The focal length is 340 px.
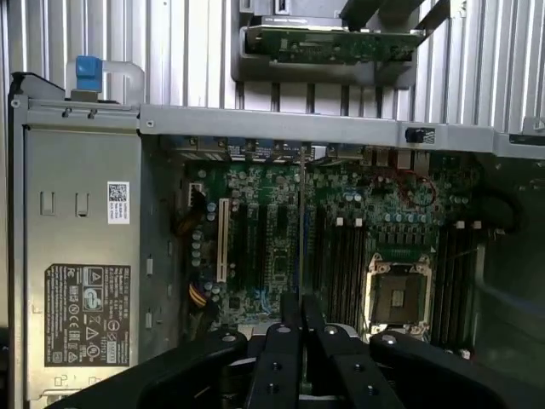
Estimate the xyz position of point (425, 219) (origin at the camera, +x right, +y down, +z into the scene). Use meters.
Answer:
(0.169, 0.012, 0.368)

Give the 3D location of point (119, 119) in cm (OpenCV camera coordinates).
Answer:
(-8.9, -5.2, 19.5)

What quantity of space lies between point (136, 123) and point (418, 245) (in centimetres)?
31.8

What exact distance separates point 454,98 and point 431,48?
63 mm

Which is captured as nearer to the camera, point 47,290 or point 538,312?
point 47,290

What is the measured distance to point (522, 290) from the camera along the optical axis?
32.8 centimetres

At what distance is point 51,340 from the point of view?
0.206 m

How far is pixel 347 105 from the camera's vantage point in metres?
0.379

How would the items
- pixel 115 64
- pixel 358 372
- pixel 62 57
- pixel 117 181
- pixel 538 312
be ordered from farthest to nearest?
pixel 62 57 > pixel 538 312 > pixel 115 64 > pixel 117 181 > pixel 358 372

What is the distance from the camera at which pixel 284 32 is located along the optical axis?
292 mm

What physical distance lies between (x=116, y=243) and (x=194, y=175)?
158 mm

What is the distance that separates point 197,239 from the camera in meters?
0.348

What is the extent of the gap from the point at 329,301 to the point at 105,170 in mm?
268

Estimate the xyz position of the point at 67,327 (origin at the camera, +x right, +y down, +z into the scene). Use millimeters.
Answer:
(-127, 74, 206)

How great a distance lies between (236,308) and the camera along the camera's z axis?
0.363m

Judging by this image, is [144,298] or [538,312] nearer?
[144,298]

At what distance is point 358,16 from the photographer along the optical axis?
13.41 inches

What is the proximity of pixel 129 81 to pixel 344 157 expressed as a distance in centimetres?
16.1

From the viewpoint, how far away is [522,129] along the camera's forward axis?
39.9 centimetres

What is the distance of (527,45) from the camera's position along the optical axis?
1.295 ft

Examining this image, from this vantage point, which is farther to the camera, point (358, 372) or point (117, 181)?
point (117, 181)

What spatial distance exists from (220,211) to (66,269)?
166 millimetres

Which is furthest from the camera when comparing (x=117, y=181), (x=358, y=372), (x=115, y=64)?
(x=115, y=64)
